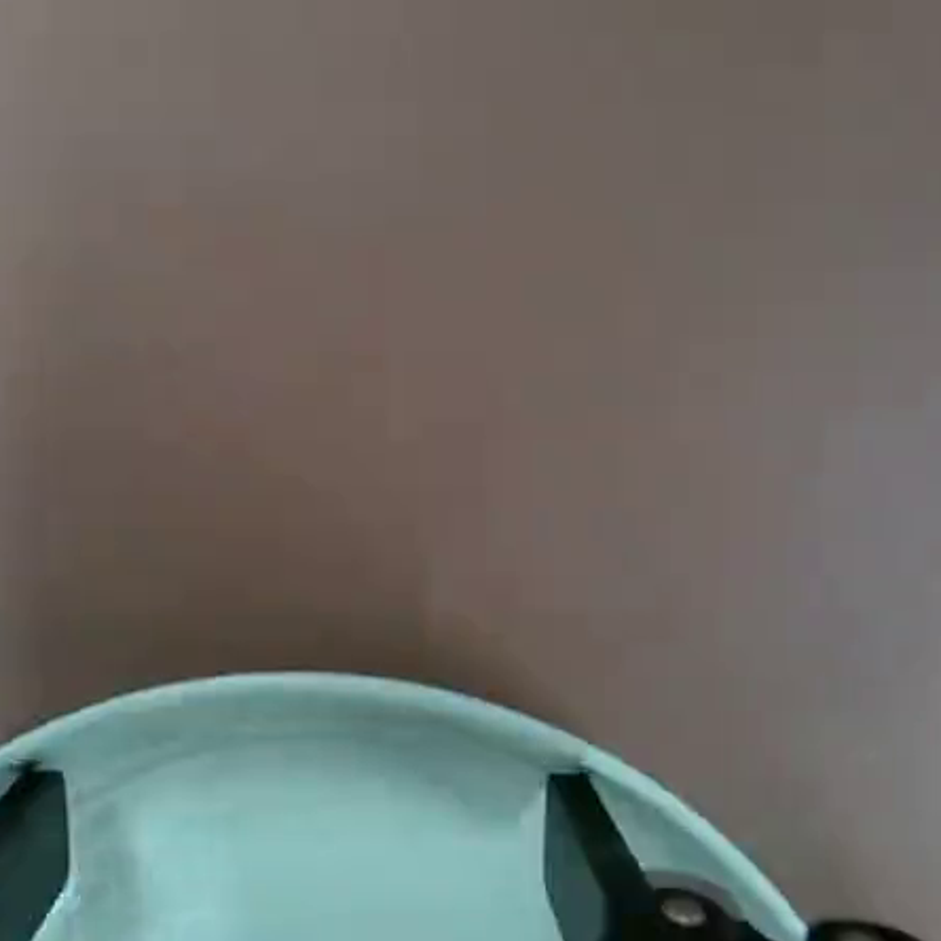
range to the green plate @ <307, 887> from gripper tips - 2.1 centimeters.
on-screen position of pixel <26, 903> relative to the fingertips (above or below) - Below.
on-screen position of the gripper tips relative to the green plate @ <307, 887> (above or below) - Above.
